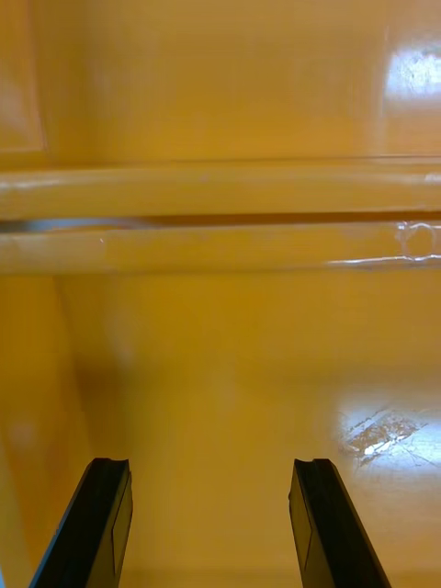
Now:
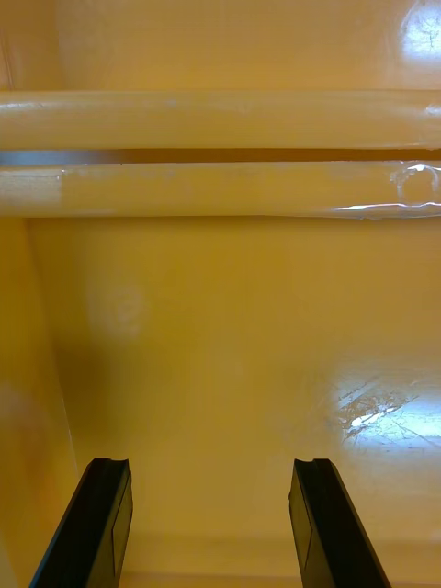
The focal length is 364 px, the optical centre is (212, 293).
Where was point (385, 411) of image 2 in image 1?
[396, 439]
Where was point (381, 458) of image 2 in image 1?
[394, 486]
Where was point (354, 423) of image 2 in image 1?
[366, 451]
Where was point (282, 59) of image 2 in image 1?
[290, 121]
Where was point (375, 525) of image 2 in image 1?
[391, 554]
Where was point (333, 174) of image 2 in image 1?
[345, 233]
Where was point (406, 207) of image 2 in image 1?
[410, 260]
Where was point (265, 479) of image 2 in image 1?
[282, 508]
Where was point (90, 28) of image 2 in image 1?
[118, 99]
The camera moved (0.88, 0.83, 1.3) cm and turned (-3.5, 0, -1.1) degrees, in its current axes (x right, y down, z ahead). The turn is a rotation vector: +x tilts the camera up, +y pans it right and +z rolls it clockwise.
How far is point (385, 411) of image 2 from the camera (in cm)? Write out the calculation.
Match in image 1: (396, 439)
Lens distortion: small
With the camera's turn undone = (396, 439) rotated by (3.5, 0, 1.1) degrees = (389, 417)
Disparity in y = 417 − 411 = 6 px, too small to triangulate
Estimated depth ≈ 20.9 cm
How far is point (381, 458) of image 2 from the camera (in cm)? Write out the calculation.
Match in image 1: (394, 486)
Lens distortion: small
With the camera's turn undone = (394, 486) rotated by (3.5, 0, 1.1) degrees = (385, 462)
Disparity in x = 385 − 381 = 4 px, too small to triangulate
Estimated depth ≈ 22.1 cm
